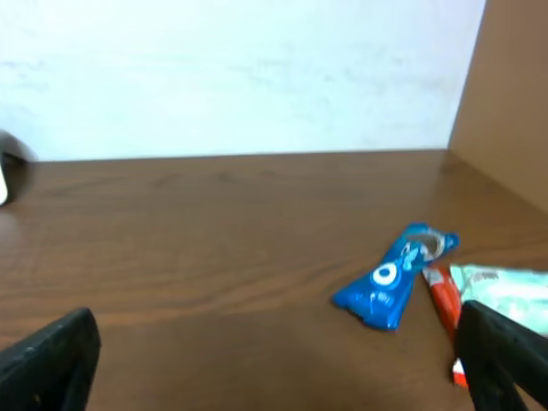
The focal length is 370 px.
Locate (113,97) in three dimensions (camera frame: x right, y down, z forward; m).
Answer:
(-0.233, -0.157, 0.534)

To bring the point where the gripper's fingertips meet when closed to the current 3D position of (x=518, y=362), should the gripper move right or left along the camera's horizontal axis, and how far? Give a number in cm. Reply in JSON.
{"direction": "right", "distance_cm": 5.0}

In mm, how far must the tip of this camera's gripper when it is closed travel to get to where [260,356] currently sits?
219

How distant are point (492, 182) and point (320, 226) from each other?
35.0cm

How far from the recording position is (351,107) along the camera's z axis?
0.63m

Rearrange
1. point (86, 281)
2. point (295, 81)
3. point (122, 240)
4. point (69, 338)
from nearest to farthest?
point (69, 338), point (86, 281), point (122, 240), point (295, 81)

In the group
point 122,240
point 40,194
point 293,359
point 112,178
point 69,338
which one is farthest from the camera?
point 112,178

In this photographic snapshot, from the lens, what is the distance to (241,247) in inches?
16.33

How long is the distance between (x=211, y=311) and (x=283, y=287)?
0.245 feet

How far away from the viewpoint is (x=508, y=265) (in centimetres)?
42.5

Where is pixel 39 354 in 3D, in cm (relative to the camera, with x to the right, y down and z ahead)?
(-4.7, 3.0, 7.3)

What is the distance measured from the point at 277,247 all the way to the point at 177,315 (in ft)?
0.46

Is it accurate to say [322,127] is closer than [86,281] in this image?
No

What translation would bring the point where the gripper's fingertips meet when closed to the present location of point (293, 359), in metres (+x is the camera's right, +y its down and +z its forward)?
(0.017, 0.088, 0.201)

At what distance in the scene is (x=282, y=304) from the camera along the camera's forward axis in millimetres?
346

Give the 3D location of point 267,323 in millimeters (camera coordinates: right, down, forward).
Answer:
(-6, 103, 325)

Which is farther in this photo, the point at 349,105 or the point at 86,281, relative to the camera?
the point at 349,105

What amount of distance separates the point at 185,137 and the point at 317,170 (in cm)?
21.9

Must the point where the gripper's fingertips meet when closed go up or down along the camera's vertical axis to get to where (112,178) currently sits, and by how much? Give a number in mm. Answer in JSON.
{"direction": "up", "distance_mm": 73}

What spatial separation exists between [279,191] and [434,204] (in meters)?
0.22

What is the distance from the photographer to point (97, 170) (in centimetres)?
54.3

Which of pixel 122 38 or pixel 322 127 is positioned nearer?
pixel 122 38

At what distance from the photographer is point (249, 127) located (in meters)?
0.61

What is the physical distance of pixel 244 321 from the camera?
32.5cm

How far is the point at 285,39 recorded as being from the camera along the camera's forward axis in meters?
0.55

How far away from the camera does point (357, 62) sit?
59.7cm

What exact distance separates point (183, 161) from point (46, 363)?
53.3 cm
